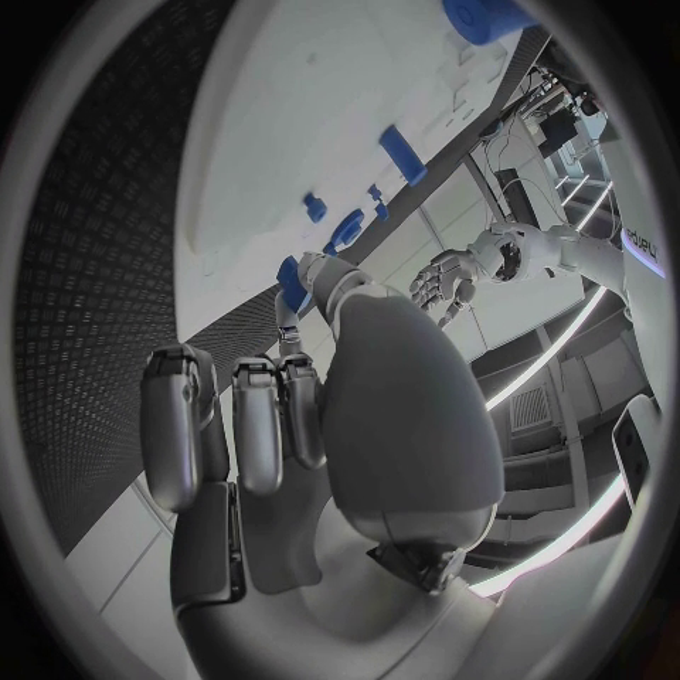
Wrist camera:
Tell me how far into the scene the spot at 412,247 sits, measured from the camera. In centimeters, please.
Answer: 136.6 cm
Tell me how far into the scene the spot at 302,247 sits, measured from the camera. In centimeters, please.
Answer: 21.1 cm
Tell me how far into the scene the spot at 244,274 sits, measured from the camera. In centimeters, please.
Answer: 15.2 cm
